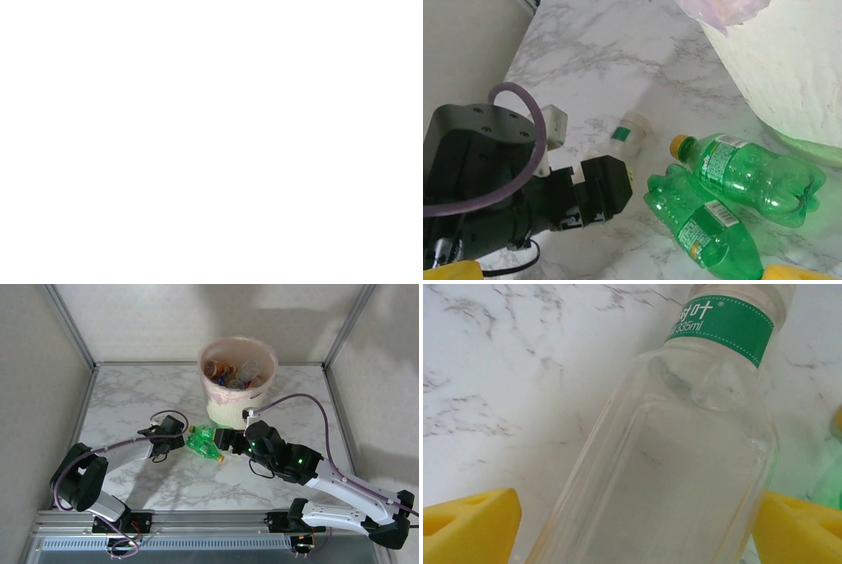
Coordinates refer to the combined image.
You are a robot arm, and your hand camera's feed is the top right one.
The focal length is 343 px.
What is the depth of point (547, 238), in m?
0.48
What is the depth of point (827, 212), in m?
0.31
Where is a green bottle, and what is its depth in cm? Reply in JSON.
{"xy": [750, 174], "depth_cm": 30.5}
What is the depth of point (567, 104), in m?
0.59
